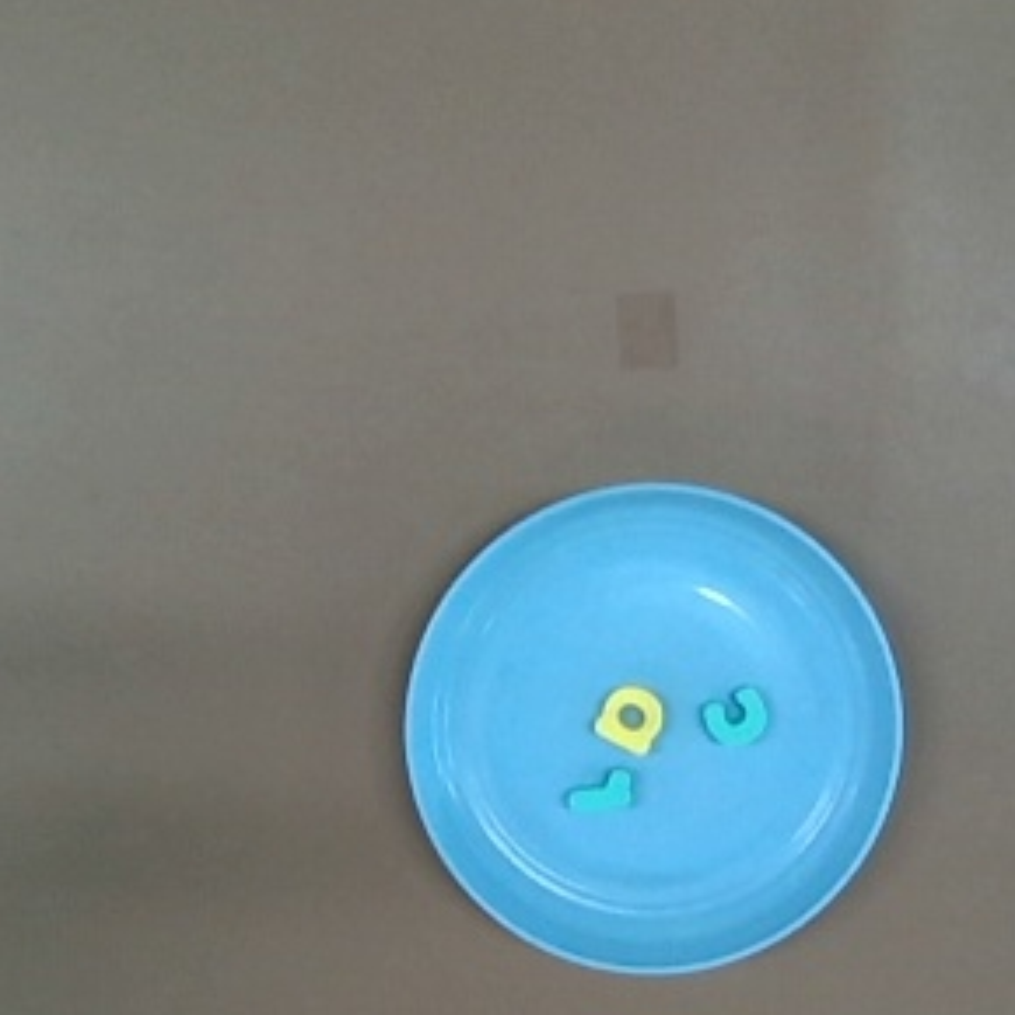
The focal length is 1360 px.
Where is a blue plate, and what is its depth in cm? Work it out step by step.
Pixel: (677, 593)
Edges: (407, 728), (901, 728)
Span in the image = 901 - 407 = 494 px
Physical span ~ 19.7 cm
Distance from the camera = focal length * physical span / span in the image = 1360 * 19.7 / 494 = 54.2 cm
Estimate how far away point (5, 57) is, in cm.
53.6
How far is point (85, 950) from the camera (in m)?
0.572
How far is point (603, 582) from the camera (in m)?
0.554
